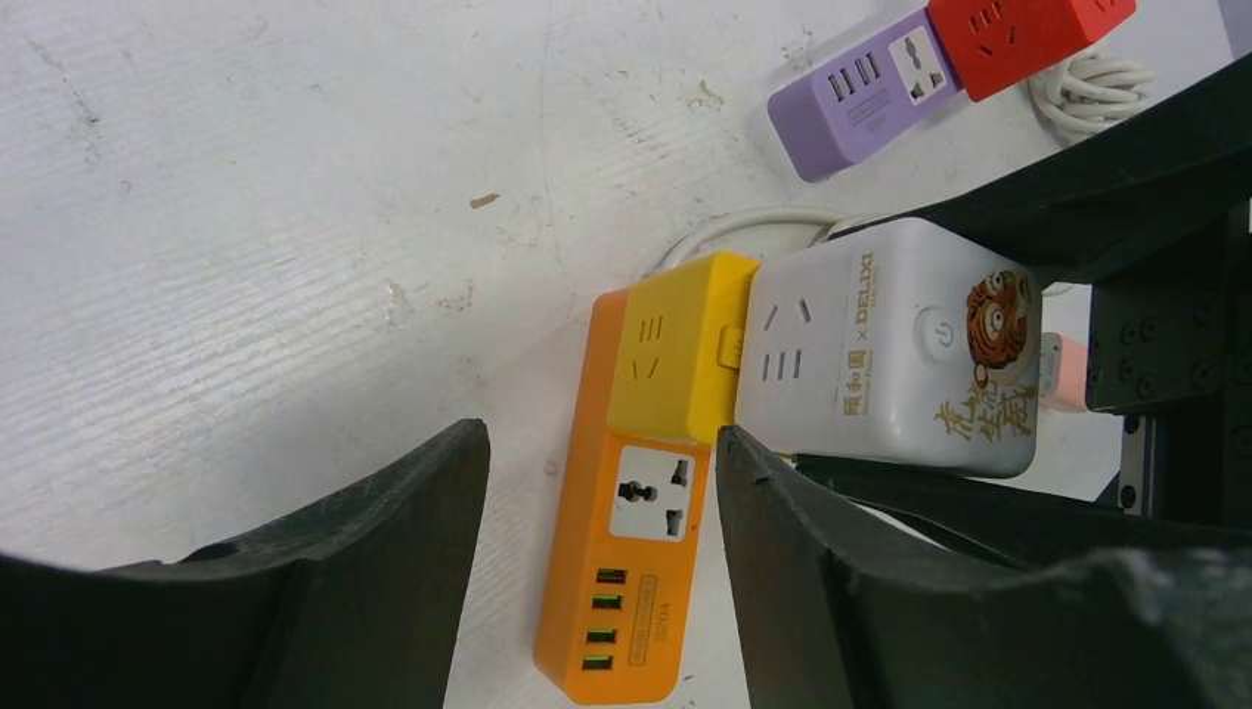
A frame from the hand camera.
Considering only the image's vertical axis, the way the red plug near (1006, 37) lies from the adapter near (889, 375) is up.
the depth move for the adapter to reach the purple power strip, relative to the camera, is farther
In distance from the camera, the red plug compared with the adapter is farther.
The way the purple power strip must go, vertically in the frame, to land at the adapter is down.
